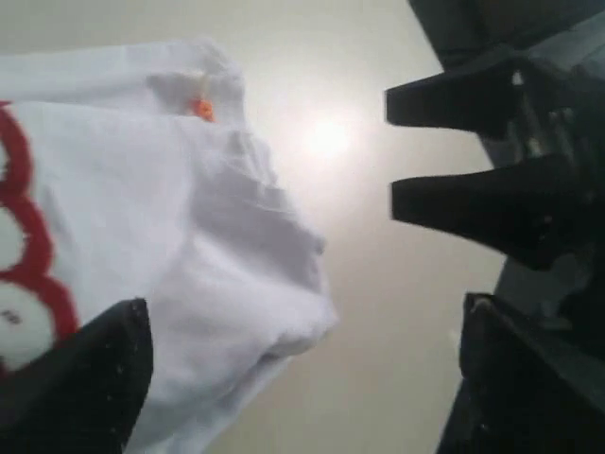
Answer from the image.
What's the depth of the surface at <511, 244> in this frame, in inches?
7 inches.

From the camera, how far is the surface at <50, 138>, in inches?
9 inches.

Is the surface at <515, 196> nearer the camera than the surface at <285, 112> is?
Yep.

